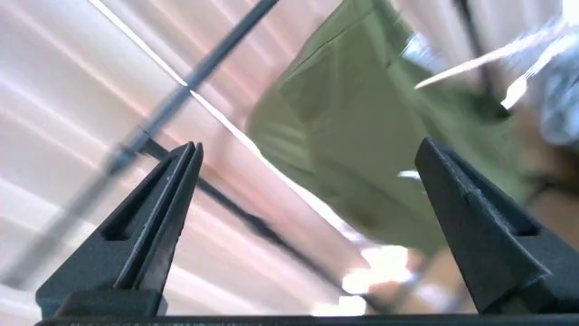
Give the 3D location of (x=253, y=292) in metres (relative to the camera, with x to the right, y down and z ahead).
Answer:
(-0.118, 0.457, 1.051)

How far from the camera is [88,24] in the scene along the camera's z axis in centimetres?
58.6

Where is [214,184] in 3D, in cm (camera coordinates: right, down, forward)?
(-20.9, 6.1, 86.2)

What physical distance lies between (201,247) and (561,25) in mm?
1318

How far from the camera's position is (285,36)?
789 mm

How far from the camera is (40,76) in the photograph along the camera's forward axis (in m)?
0.579

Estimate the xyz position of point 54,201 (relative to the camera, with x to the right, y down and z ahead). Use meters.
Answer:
(-0.521, 0.086, 0.660)

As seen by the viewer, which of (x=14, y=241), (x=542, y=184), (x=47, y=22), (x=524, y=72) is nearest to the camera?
(x=47, y=22)

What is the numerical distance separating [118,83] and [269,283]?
80.7cm

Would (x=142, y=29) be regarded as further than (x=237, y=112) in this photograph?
No

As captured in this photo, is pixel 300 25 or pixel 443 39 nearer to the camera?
pixel 300 25

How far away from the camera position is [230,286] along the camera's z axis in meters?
0.983

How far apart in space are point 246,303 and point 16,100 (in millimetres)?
873

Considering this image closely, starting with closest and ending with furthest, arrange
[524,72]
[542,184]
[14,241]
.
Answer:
[14,241], [524,72], [542,184]

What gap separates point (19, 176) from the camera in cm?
61.7

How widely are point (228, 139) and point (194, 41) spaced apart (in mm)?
250

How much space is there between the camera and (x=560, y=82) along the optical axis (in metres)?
0.744

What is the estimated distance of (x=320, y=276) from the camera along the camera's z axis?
118.0 cm

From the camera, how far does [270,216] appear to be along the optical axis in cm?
99.3

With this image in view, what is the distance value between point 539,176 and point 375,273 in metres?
0.721

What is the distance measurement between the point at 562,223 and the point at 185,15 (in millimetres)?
1297

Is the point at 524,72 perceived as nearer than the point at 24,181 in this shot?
No

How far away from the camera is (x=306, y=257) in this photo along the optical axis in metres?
1.112
